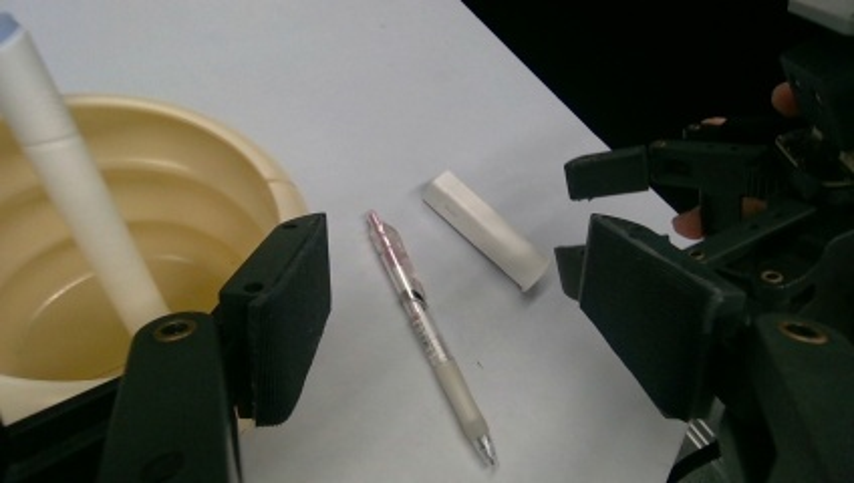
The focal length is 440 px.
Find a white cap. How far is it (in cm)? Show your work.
Position in the image: (484, 230)
Edges: (432, 181), (540, 278)
Apparent span = sqrt((540 - 432)**2 + (278 - 181)**2) = 145 px
Real span ~ 8.8 cm
Distance = focal length * real span / apparent span = 440 * 8.8 / 145 = 26.7 cm
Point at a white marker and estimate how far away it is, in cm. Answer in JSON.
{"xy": [69, 190], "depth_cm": 11.0}
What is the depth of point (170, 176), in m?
0.142
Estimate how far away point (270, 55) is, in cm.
29.9
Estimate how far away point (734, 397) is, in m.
0.069
